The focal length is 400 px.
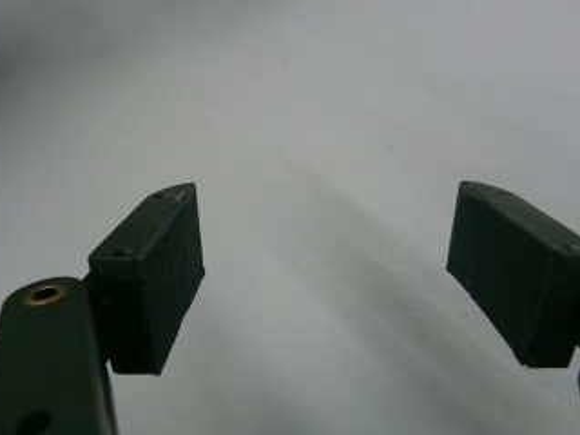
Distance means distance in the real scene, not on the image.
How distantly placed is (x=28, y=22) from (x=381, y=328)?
0.34m

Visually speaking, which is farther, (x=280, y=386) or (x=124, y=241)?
(x=280, y=386)

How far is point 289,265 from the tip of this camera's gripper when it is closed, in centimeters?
5.0

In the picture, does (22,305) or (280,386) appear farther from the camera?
(280,386)

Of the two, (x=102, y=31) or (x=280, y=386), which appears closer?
(x=280, y=386)

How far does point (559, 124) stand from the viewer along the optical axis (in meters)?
0.16

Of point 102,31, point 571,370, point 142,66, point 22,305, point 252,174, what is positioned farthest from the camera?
point 102,31

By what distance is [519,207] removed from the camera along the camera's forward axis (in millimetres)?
85

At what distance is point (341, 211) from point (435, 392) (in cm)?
7.5

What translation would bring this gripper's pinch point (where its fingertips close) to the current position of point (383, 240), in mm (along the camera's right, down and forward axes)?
(25, 2, 42)

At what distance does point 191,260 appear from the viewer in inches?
3.79

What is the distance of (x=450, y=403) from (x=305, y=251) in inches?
2.90

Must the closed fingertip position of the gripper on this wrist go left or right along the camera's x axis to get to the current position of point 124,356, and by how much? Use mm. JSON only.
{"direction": "left", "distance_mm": 43}

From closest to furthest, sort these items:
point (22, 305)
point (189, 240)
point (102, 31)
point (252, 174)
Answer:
point (22, 305)
point (189, 240)
point (252, 174)
point (102, 31)

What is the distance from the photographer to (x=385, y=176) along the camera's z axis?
167mm

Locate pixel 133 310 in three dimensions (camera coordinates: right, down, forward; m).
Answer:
(-0.028, 0.017, 0.072)

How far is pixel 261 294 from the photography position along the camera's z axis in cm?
15.7

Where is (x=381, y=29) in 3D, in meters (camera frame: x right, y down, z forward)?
(0.048, -0.099, 0.206)

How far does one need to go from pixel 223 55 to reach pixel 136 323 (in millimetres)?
191

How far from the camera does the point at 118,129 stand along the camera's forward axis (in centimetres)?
22.0

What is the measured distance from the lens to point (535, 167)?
0.500 ft

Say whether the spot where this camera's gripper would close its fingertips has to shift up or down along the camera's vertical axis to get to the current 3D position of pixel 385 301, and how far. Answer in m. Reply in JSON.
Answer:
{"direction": "down", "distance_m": 0.024}

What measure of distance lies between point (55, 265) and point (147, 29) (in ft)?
0.53

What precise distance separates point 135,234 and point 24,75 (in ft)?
0.86

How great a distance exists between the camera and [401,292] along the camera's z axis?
0.14 meters

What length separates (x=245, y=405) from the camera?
14.0 cm

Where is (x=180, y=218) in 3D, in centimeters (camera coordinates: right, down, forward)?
(-2.5, 0.0, 8.9)
